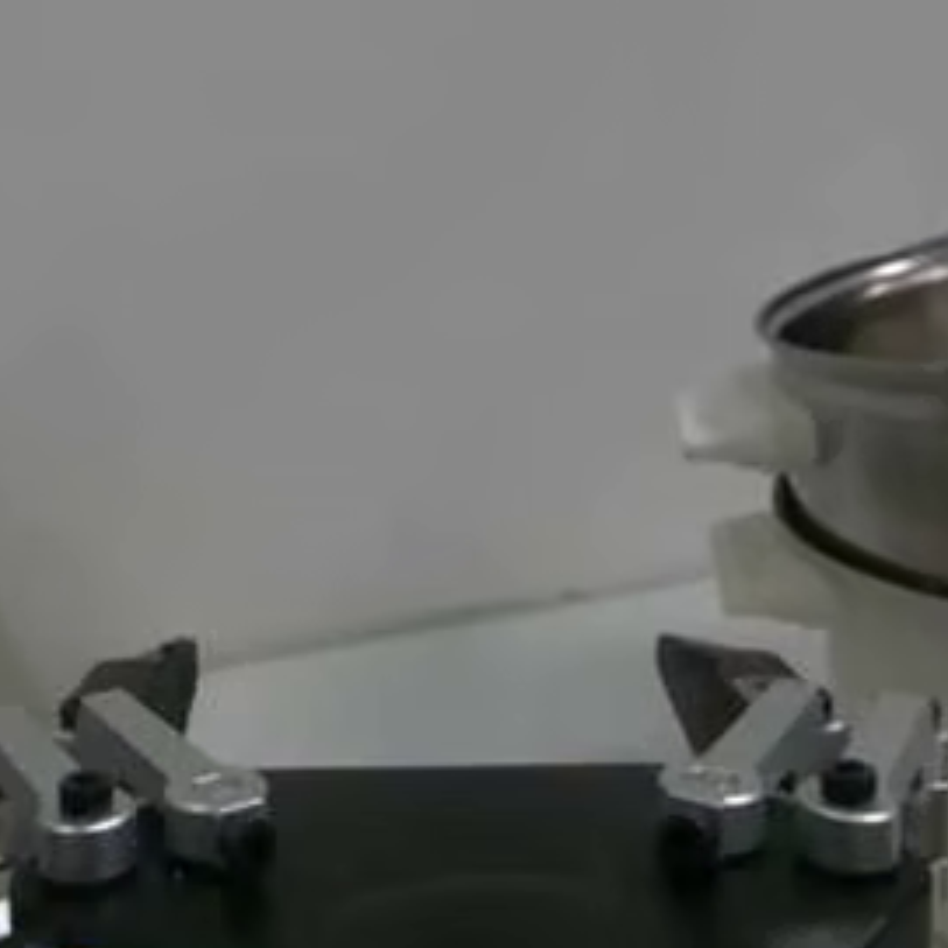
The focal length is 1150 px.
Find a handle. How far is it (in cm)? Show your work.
Pixel: (746, 428)
Edge pixels: (685, 439), (803, 409)
Apparent span = sqrt((803 - 685)**2 + (439 - 409)**2) = 122 px
True span ~ 4.2 cm
Distance = focal length * true span / apparent span = 1150 * 4.2 / 122 = 39.6 cm
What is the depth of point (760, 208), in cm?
71.4
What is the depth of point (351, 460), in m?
0.76
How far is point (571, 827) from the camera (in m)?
0.16
